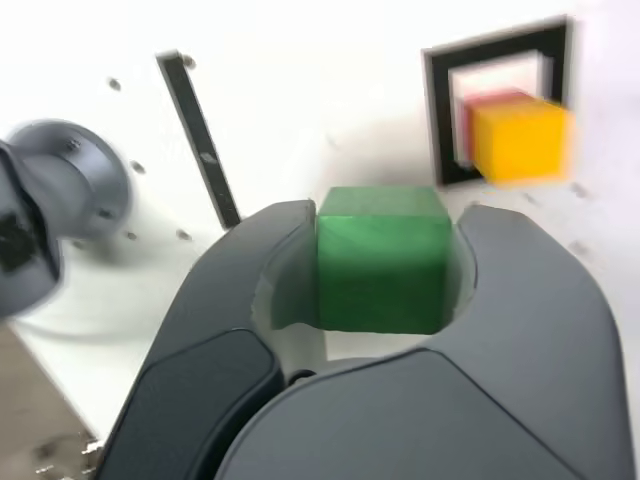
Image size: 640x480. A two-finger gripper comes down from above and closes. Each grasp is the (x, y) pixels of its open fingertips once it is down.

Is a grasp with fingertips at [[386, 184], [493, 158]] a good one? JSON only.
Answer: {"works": false, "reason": "finger_hits_object"}

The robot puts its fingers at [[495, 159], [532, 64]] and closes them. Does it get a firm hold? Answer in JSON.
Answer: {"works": false, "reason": "finger_hits_object"}

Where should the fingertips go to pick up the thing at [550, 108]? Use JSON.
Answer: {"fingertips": [[508, 187], [515, 80]]}

